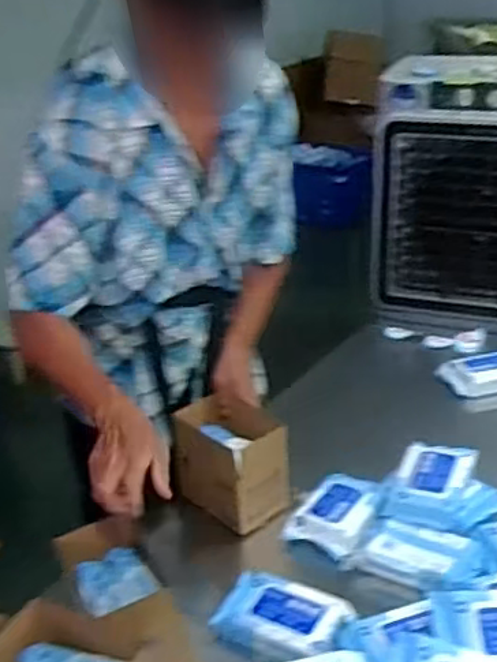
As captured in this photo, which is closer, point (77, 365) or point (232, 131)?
point (77, 365)

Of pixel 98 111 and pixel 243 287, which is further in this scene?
pixel 243 287

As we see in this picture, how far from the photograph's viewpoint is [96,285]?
1.169 metres

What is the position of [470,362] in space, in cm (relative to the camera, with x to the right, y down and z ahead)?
(46.4, 6.7, 162.1)

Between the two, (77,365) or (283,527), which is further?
(283,527)

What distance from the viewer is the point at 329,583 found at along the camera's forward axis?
44.85 inches

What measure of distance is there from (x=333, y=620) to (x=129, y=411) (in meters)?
0.377

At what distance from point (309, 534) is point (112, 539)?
316 millimetres

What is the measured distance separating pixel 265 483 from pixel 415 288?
162.9cm

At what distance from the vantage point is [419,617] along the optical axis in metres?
0.958

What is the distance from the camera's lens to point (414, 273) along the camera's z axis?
2.672 m

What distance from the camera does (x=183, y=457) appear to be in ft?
4.121

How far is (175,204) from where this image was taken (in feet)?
3.880

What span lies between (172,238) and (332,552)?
52.3 centimetres

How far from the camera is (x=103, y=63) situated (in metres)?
1.117

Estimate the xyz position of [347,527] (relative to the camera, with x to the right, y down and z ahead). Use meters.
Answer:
(0.151, 0.298, 1.152)

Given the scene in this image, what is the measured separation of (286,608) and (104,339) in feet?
1.692

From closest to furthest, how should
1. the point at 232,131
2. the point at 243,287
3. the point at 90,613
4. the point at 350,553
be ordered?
the point at 90,613 → the point at 350,553 → the point at 232,131 → the point at 243,287

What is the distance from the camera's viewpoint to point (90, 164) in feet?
3.619

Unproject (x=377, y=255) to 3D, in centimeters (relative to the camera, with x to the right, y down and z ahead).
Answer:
(42.8, -24.0, 263.5)

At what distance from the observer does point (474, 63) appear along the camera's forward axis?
2.571 meters

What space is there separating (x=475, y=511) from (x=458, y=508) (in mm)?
45

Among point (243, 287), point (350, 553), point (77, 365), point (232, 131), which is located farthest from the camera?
point (243, 287)
